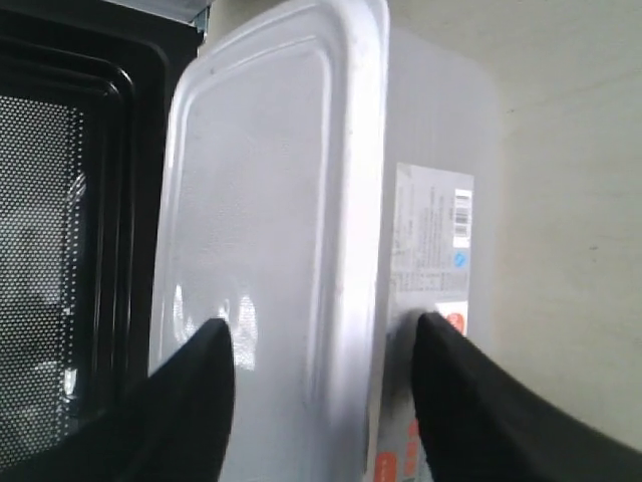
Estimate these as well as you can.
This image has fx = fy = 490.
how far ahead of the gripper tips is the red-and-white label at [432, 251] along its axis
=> Still 0.021 m.
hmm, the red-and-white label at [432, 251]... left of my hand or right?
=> right
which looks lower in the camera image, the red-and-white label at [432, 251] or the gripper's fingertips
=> In the camera image, the gripper's fingertips appear lower than the red-and-white label at [432, 251].
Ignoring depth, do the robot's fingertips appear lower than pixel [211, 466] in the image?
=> No.
